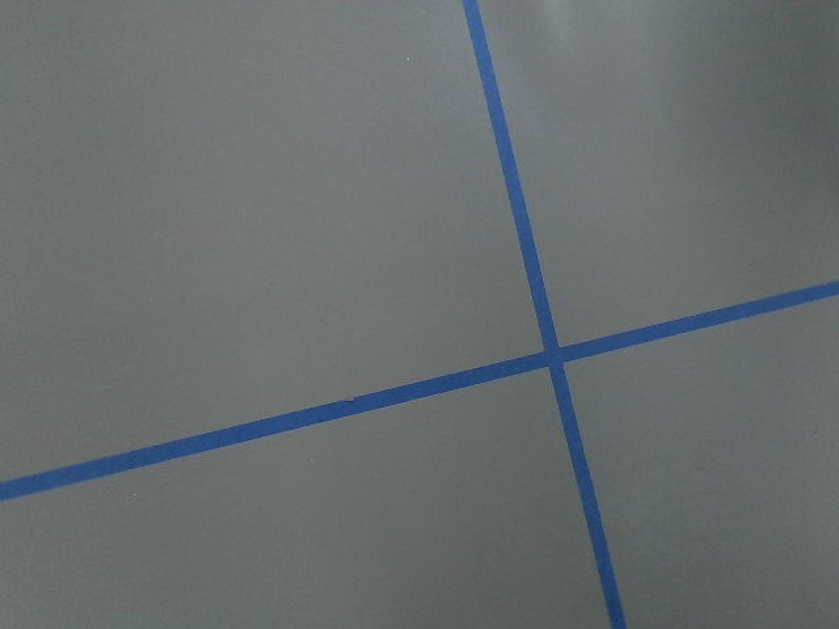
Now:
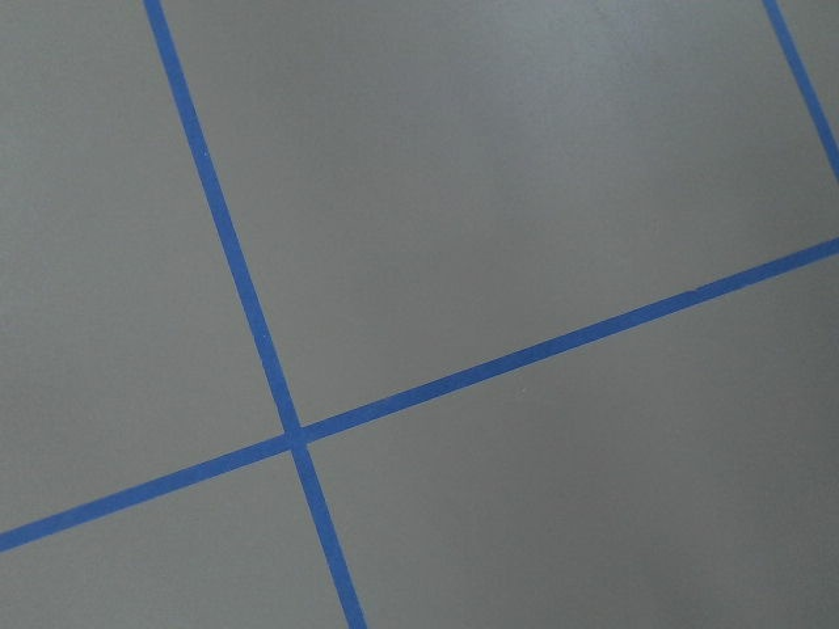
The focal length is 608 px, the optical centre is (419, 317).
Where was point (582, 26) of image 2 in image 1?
[276, 96]
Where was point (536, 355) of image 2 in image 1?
[159, 456]
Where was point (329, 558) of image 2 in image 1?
out of view
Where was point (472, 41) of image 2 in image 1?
[144, 96]
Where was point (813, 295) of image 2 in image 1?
[484, 416]
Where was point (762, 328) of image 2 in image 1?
[421, 447]
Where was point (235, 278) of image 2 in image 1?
out of view
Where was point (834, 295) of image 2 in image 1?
[507, 418]
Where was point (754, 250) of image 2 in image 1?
[427, 363]
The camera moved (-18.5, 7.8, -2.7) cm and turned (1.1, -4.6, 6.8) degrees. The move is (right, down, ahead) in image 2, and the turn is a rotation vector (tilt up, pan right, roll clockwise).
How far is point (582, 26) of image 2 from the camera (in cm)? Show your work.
In image 1: (276, 96)
Lens distortion: small
Without the rotation = (276, 96) rotated by (-1.1, 4.6, -6.8) degrees = (304, 128)
Parallax in x = 304 - 582 = -278 px
Pixels from centre = 304 - 419 = -115 px
Depth = (focal length * move right - pixels from centre * move ahead) / parallax = (608 * (-18.5) - (-115) * (-2.7)) / (-278) = (-11248 - 310.5) / (-278) = -11558.5 / (-278) = 41.6 cm
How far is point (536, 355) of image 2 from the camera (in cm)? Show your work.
In image 1: (159, 456)
Lens distortion: small
Without the rotation = (159, 456) rotated by (-1.1, 4.6, -6.8) degrees = (232, 490)
Parallax in x = 232 - 536 = -304 px
Pixels from centre = 232 - 419 = -187 px
Depth = (focal length * move right - pixels from centre * move ahead) / parallax = (608 * (-18.5) - (-187) * (-2.7)) / (-304) = (-11248 - 504.9) / (-304) = -11752.9 / (-304) = 38.7 cm
